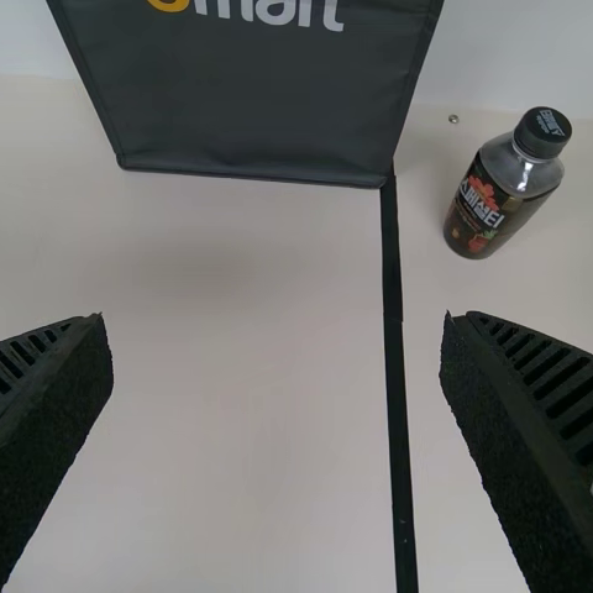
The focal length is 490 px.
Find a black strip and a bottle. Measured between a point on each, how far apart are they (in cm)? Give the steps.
Black strip: at (391, 247), depth ≈ 50.7 cm
Bottle: at (517, 169), depth ≈ 39.3 cm
Difference across the image ≈ 10.0 cm
Depth difference = 50.7 − 39.3 = 11.4 cm
Straight-line distance = √(difference across the image² + depth difference²) = √(10.0² + 11.4²) = 15.2 cm
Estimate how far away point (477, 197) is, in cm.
43.1
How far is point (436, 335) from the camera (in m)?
0.47
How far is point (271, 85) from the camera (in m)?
0.42
